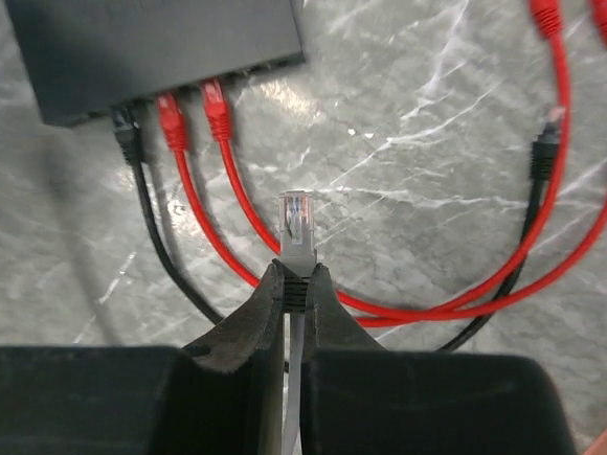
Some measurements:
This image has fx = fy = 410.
Measured from the camera, the spot at column 476, row 246 is 25.9 centimetres away.
The spot at column 339, row 432 has a depth from the camera of 3.0 centimetres.
The z-distance from the camera to the spot at column 585, row 383 is 26.7 centimetres.
Measured from the camera, the spot at column 55, row 113 is 24.2 centimetres away.
The straight-line distance between the spot at column 208, row 201 and the spot at column 448, row 168 is 15.3 centimetres.
